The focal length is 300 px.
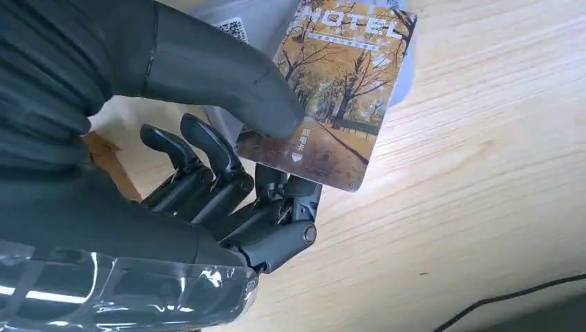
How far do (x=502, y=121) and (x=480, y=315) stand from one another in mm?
236

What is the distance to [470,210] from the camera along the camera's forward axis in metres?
0.264

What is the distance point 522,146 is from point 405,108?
0.366 ft

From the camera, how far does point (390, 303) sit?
12.03 inches

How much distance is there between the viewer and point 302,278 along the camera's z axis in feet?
0.893

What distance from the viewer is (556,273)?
32.1 cm

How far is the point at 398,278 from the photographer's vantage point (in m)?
0.290

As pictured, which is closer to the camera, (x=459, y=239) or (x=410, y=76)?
(x=410, y=76)

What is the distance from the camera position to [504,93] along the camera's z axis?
21.8cm

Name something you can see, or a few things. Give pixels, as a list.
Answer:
- grey sensor (245, 21)
- hotel card (338, 97)

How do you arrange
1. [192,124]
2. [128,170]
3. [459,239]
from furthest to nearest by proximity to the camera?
[459,239]
[128,170]
[192,124]

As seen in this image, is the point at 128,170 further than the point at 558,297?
No

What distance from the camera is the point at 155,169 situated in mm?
204

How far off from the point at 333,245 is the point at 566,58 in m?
0.222

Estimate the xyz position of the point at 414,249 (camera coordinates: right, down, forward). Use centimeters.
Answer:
(11.3, 7.5, 27.6)

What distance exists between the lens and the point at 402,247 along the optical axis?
273 mm

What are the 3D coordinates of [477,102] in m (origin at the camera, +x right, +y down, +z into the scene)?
(0.136, -0.048, 0.219)

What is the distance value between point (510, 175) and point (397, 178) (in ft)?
0.336
